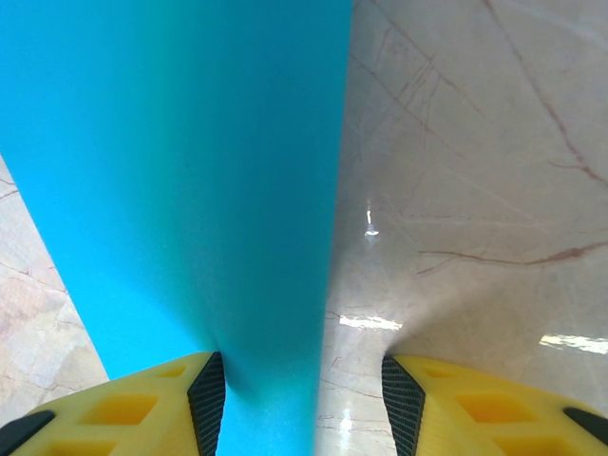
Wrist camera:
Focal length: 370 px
Q: What's the length of the vector from the spot at pixel (447,174) to the spot at pixel (338,276) (m)?
A: 0.032 meters
Q: What's the camera depth reading for the spot at pixel (45,302) (m)?
A: 0.132 meters
Q: Tell me the distance between the camera and the spot at pixel (47,88). In m, please.
A: 0.076 meters
Q: Find the distance between the spot at pixel (447,174) and the camera. In m, please.
A: 0.060 meters
Q: From the spot at pixel (45,302), how far is the spot at pixel (422,254) (m)?
A: 0.131 meters
